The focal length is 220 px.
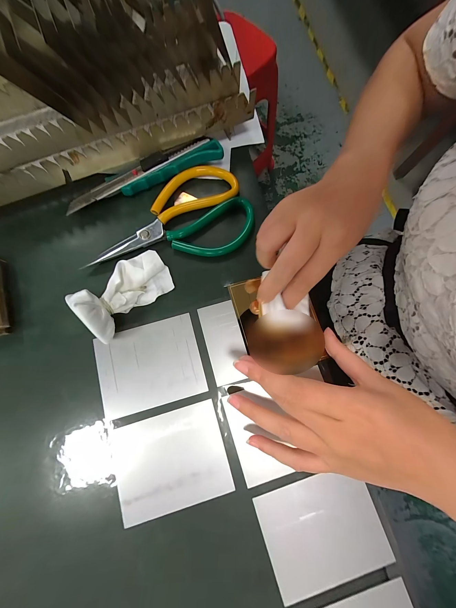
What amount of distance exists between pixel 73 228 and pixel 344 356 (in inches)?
12.42

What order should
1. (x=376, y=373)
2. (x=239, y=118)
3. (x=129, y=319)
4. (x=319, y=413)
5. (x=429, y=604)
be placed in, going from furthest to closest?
(x=429, y=604) → (x=239, y=118) → (x=129, y=319) → (x=376, y=373) → (x=319, y=413)

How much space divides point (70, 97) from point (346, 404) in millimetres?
338

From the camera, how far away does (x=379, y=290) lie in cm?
30.2

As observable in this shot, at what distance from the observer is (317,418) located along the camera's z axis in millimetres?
158

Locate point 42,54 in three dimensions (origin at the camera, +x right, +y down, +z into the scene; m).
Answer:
(-0.142, -0.191, 0.170)

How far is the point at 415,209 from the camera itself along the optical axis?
0.204m

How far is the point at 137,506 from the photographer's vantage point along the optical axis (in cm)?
19.4

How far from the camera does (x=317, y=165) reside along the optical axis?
1085 millimetres

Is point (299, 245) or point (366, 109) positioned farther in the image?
point (366, 109)

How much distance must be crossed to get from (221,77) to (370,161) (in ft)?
0.598

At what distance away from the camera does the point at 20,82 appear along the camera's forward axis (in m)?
0.178

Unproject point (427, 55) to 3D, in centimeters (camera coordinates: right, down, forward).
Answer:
(17.3, -21.4, 19.2)

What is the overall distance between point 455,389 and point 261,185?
3.566 ft

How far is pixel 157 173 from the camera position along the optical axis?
9.69 inches

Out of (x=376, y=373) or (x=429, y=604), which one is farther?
(x=429, y=604)

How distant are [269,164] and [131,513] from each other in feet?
4.250

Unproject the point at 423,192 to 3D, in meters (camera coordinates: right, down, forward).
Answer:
(0.176, -0.100, 0.201)

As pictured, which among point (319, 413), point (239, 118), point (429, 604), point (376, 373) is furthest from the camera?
point (429, 604)

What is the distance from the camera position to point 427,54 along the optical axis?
7.54 inches

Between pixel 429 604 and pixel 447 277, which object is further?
pixel 429 604

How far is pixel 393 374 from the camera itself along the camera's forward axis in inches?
10.89

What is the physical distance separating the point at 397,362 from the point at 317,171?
110.0 cm
